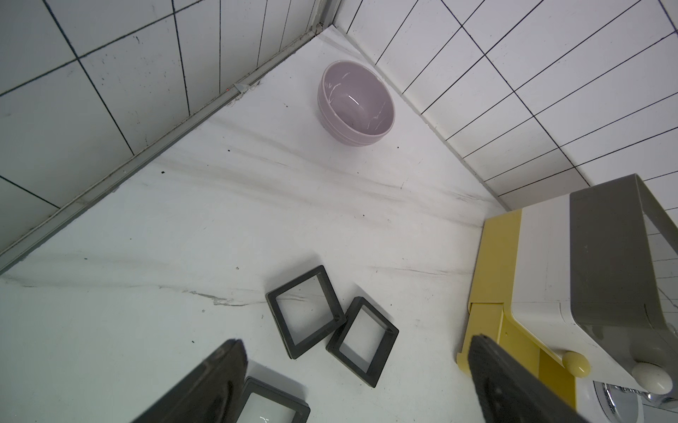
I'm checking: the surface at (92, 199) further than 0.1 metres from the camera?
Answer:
Yes
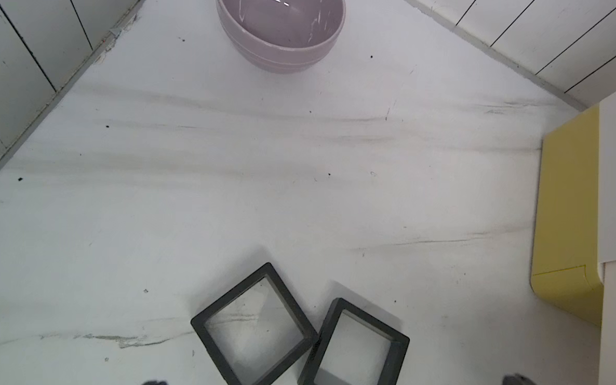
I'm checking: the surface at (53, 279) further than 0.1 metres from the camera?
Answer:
Yes
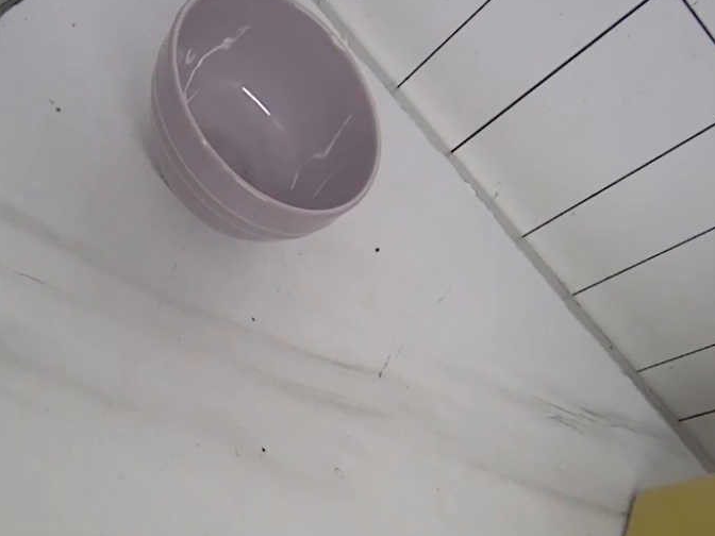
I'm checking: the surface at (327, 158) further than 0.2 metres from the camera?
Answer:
Yes
